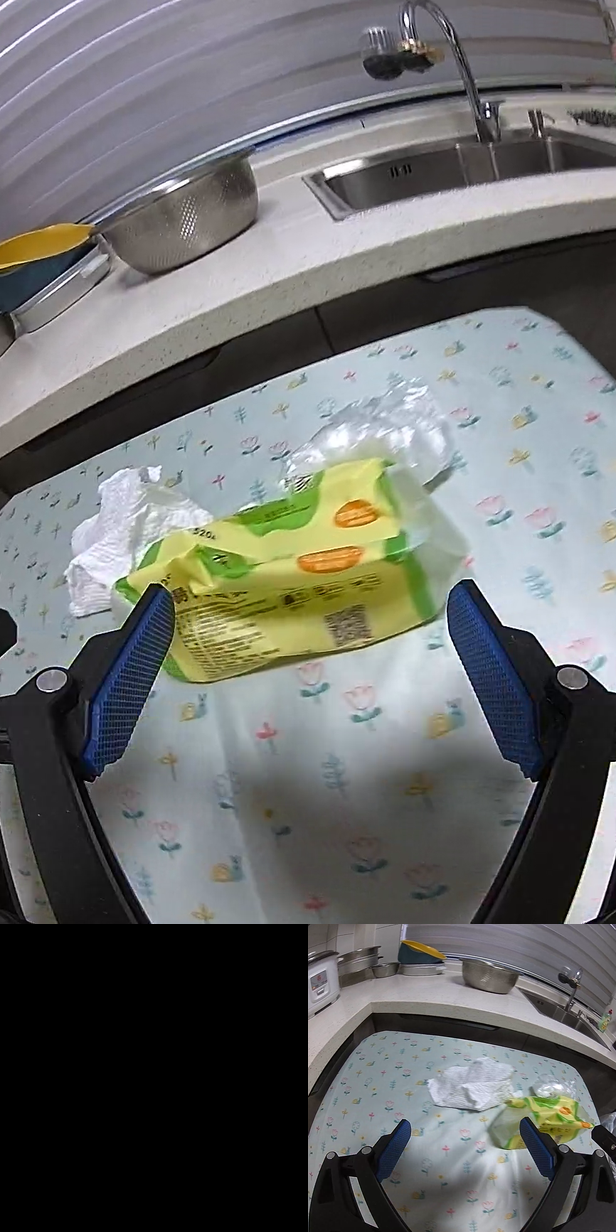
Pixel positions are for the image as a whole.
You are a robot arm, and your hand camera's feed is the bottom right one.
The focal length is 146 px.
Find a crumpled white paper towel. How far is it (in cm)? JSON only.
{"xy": [473, 1089], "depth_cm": 22.2}
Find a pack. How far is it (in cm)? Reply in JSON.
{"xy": [551, 1087], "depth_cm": 25.7}
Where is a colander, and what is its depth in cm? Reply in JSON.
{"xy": [489, 978], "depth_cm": 44.3}
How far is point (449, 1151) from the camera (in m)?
0.20
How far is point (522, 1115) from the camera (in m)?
0.17
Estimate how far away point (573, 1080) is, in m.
0.35
